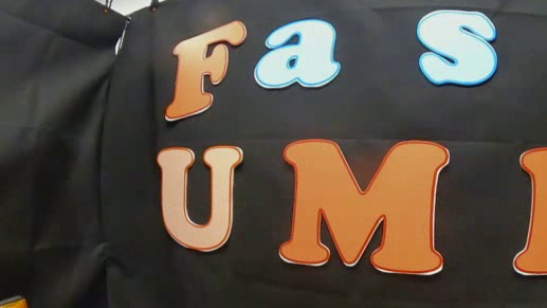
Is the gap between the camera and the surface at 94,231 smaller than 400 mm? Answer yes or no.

no

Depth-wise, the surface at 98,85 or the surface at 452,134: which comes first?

The surface at 452,134 sits closer.

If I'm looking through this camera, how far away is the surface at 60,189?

About 980 mm from the camera.

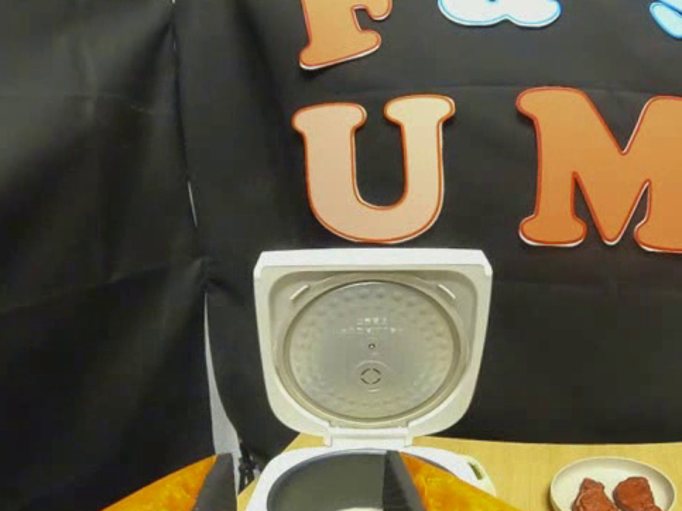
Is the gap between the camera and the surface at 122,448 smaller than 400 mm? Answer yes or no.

no

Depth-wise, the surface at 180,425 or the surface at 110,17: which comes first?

The surface at 110,17 sits closer.

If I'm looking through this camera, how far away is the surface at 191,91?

About 1018 mm from the camera.

